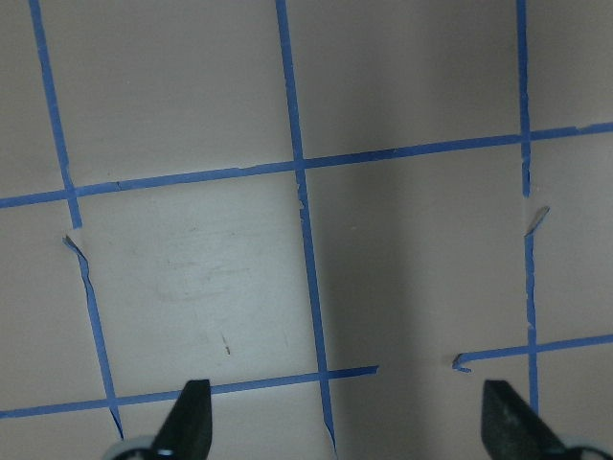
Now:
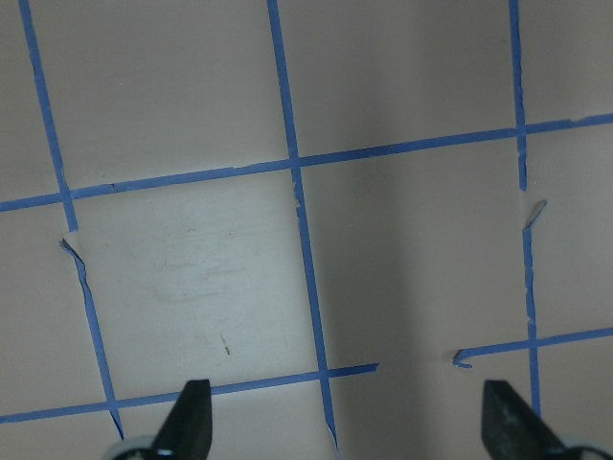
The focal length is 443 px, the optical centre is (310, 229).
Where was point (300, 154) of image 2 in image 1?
[305, 156]
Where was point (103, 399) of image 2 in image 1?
[103, 396]
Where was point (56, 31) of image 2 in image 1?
[64, 28]
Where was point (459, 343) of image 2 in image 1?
[458, 347]
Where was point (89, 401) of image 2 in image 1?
[89, 397]
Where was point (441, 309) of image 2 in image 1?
[441, 313]
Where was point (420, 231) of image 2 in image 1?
[422, 235]
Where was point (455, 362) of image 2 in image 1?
[455, 366]
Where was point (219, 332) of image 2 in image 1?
[221, 331]
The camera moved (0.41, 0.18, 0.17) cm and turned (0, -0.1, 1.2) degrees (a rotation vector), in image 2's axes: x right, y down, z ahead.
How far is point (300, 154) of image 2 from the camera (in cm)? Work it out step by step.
Same point in image 1: (305, 156)
Lens distortion: small
With the camera's turn undone = (305, 156) rotated by (0, 0.1, -1.2) degrees = (304, 156)
Parallax in x = 304 - 300 = 4 px, too small to triangulate
Estimated depth ≈ 46.2 cm
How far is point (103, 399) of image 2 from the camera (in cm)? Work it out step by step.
Same point in image 1: (103, 396)
Lens distortion: small
With the camera's turn undone = (103, 396) rotated by (0, 0.1, -1.2) degrees = (107, 400)
Parallax in x = 107 - 103 = 4 px, too small to triangulate
Estimated depth ≈ 49.7 cm
